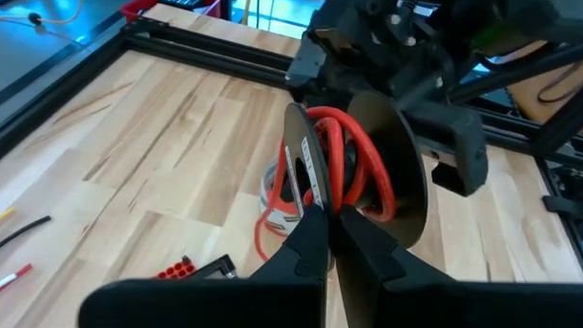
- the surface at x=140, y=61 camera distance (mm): 526
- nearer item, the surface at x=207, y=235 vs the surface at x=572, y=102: surface at x=207, y=235
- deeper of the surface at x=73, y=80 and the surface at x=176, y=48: surface at x=176, y=48
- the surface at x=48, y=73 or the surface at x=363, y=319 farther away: surface at x=48, y=73
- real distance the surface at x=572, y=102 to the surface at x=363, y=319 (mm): 566
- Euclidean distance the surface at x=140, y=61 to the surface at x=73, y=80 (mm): 109
